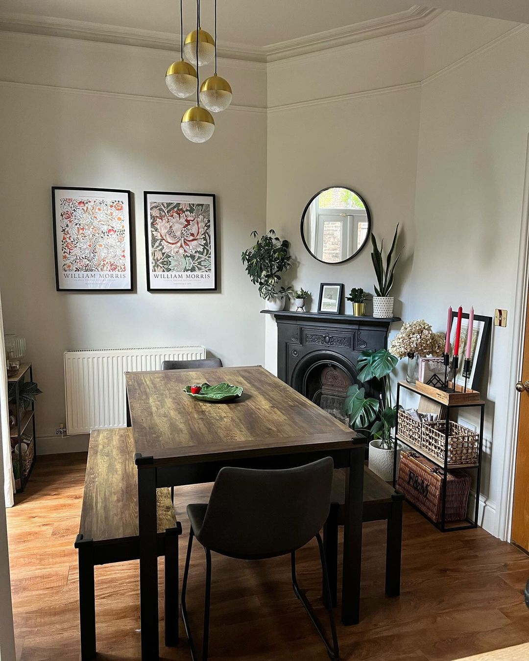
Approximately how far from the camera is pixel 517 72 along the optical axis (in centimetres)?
268

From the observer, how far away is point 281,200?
4223 mm

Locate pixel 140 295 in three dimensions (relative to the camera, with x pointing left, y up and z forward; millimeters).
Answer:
(984, 281, 4117)

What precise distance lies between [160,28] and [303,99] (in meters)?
1.15

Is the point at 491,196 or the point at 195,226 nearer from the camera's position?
the point at 491,196

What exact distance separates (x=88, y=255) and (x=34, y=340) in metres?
0.76

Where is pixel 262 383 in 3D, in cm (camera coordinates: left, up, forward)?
(1, -30, 291)

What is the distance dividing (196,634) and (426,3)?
2409mm

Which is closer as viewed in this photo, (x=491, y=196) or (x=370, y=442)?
(x=491, y=196)

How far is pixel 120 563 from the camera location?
259 cm

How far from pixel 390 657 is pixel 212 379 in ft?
5.17

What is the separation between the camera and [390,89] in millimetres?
3703

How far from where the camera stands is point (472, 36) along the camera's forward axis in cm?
304

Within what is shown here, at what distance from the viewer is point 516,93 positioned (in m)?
2.70

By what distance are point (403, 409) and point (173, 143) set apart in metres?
2.64

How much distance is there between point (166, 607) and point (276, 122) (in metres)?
3.54

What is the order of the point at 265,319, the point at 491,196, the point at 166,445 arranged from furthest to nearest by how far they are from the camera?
1. the point at 265,319
2. the point at 491,196
3. the point at 166,445

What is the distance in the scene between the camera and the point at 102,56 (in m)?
3.84

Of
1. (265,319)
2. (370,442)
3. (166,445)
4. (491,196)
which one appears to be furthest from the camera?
(265,319)

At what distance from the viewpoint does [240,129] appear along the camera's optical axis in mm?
4168

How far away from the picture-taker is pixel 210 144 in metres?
4.13

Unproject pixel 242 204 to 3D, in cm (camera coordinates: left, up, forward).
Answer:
(18, 103, 425)

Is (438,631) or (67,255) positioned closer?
(438,631)
